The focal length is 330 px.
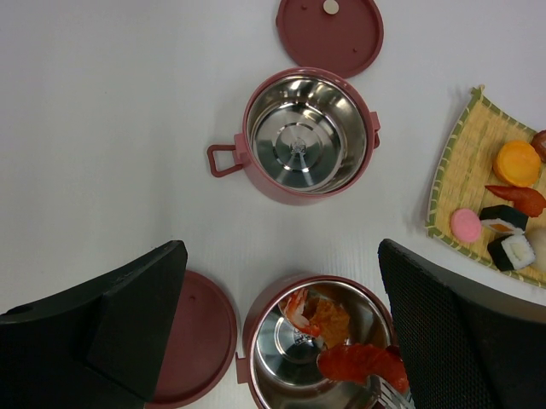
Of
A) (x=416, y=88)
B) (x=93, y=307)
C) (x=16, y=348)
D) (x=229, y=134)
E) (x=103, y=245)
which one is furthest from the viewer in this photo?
(x=416, y=88)

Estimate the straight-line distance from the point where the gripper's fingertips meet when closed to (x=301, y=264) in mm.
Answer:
256

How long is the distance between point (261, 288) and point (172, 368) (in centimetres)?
12.7

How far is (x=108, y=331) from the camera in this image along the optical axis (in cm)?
8.6

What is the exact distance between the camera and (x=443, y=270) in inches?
4.14

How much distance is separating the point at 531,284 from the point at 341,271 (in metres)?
0.252

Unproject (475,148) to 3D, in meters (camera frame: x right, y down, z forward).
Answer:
(0.271, -0.077, 0.452)

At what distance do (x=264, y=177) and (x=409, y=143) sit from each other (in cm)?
21.8

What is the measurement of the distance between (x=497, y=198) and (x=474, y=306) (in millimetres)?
454

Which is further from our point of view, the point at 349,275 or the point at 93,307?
the point at 349,275

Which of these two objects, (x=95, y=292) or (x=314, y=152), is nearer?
(x=95, y=292)

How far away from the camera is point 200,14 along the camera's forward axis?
0.418 meters

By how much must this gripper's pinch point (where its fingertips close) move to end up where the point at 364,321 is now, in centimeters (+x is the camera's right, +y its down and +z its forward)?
(9.0, 10.2, 19.6)

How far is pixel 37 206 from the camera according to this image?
0.358m

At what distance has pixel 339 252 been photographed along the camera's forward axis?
408 mm

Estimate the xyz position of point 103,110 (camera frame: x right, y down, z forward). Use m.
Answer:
(-0.201, -0.110, 0.383)

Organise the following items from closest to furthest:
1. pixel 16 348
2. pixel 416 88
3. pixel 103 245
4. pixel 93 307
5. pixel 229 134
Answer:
pixel 16 348 < pixel 93 307 < pixel 103 245 < pixel 229 134 < pixel 416 88

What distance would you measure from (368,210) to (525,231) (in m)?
0.225

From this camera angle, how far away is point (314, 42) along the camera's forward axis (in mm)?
435

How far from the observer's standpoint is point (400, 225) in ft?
1.397

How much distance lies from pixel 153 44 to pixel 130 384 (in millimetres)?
408

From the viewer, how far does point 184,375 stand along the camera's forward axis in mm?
355

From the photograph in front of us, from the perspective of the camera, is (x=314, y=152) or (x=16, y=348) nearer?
(x=16, y=348)

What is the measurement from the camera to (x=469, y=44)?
0.480m

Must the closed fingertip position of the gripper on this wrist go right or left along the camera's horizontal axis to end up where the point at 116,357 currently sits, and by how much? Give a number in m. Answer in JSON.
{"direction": "left", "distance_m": 0.045}

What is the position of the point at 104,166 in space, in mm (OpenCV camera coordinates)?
(-196, -44, 375)

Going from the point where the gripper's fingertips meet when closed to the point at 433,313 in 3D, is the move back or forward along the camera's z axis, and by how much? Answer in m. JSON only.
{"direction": "back", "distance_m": 0.054}
